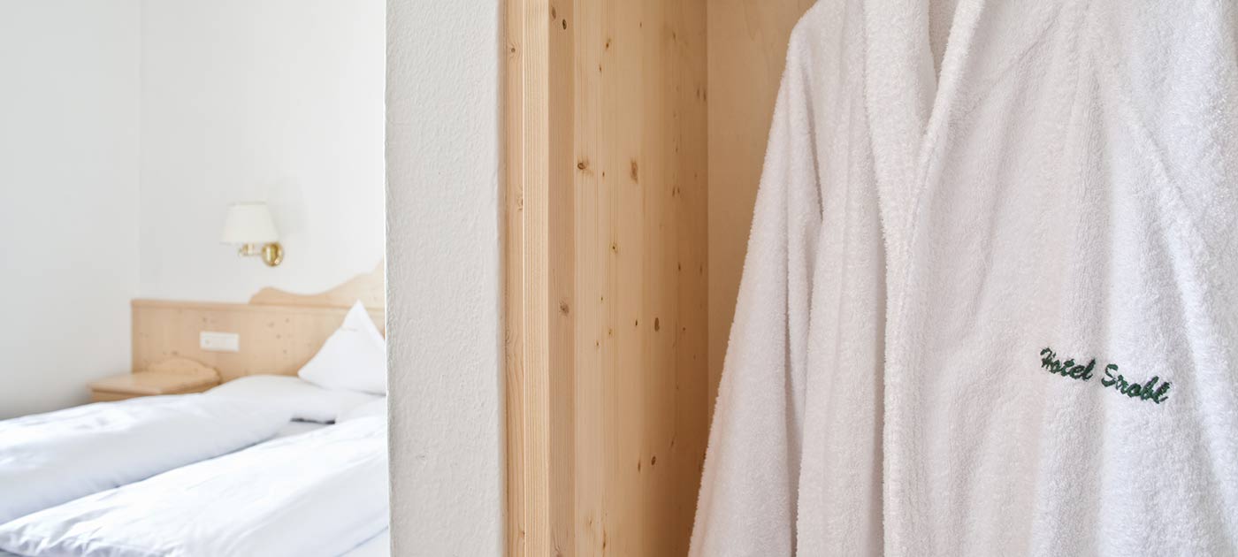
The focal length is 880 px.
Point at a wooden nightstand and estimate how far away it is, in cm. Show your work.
Position in the image: (156, 381)
Endpoints: (90, 392), (218, 373)
Apparent span = sqrt((218 - 90)**2 + (392 - 373)**2) = 129 px
Actual span ~ 51.7 cm
Distance from the camera = focal length * actual span / apparent span = 880 * 51.7 / 129 = 352.7 cm
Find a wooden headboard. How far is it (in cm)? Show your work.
Position in the image: (256, 327)
Endpoints: (135, 344), (383, 307)
Apparent span = sqrt((383 - 135)**2 + (344 - 307)**2) = 251 px
Actual span ~ 101.6 cm
Distance from the camera = focal length * actual span / apparent span = 880 * 101.6 / 251 = 356.2 cm
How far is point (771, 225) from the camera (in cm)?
128.4
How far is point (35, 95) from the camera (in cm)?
339.5
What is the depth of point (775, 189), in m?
1.287
